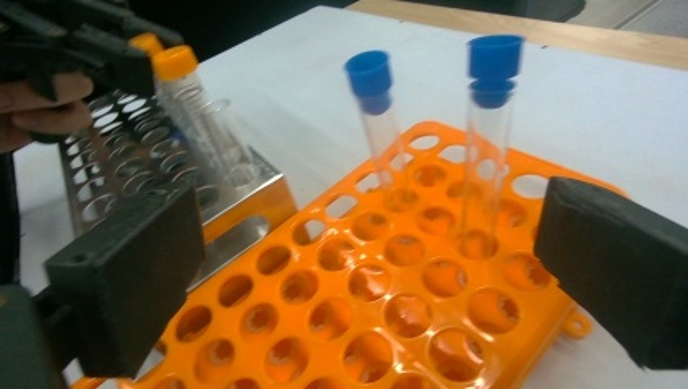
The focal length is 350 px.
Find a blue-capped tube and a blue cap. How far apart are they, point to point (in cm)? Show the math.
Blue-capped tube: pixel (494, 49), depth ≈ 10.5 cm
Blue cap: pixel (365, 68), depth ≈ 12.3 cm
Offset across the image ≈ 3.7 cm
Depth offset = 12.3 - 10.5 = 1.8 cm
Straight-line distance = √(offset across the image² + depth offset²) = √(3.7² + 1.8²) = 4.1 cm
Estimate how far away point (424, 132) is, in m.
0.221
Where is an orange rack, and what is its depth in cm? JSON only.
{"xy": [352, 305], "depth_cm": 14.6}
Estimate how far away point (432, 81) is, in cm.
35.3
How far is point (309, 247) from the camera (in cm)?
17.2
